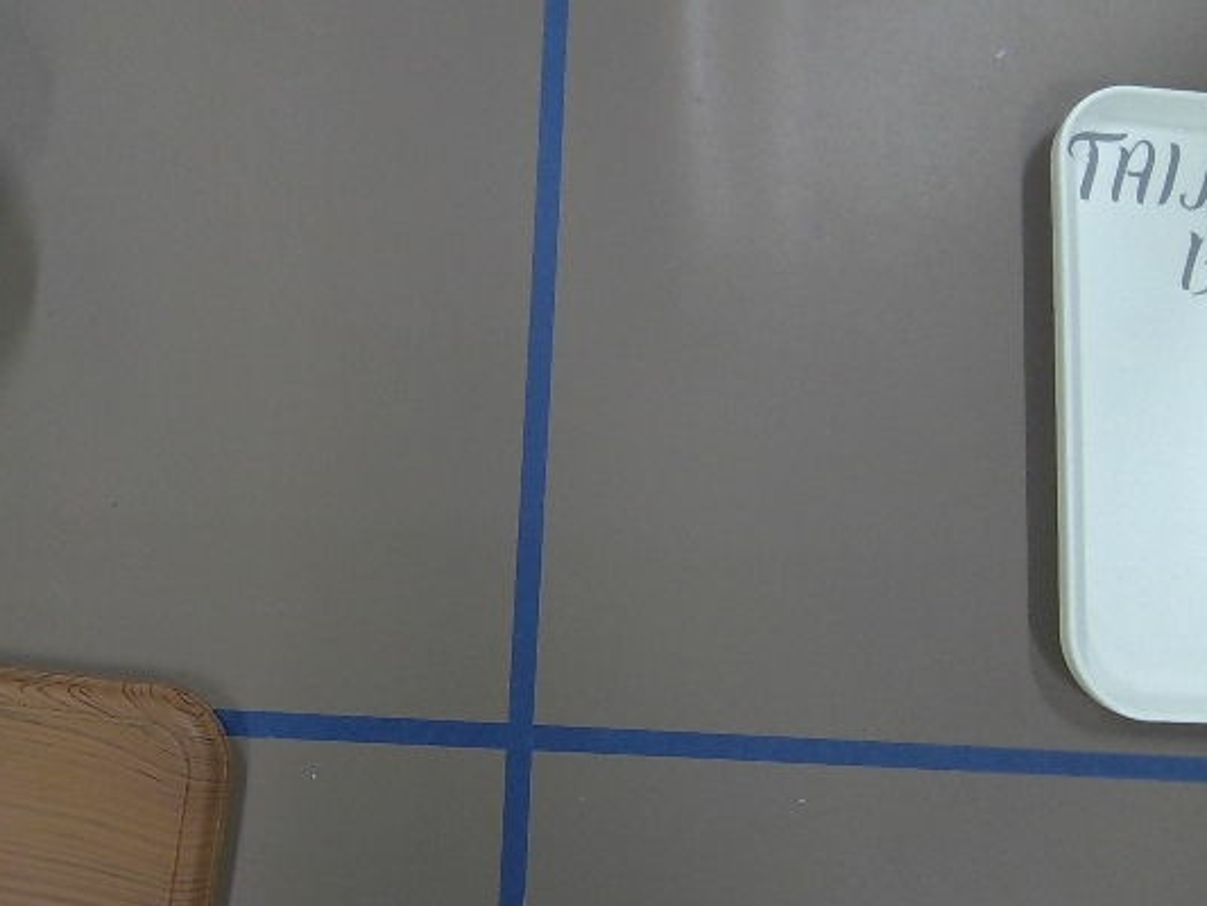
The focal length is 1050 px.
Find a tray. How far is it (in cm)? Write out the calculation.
Location: (1128, 161)
Endpoints: (1130, 87), (1130, 716)
Size in pixels = 716 - 87 = 629 px
Actual size ≈ 27.1 cm
Distance from the camera = focal length · actual size / size in pixels = 1050 · 27.1 / 629 = 45.2 cm
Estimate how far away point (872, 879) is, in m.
0.41
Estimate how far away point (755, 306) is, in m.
0.44
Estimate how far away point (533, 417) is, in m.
0.43
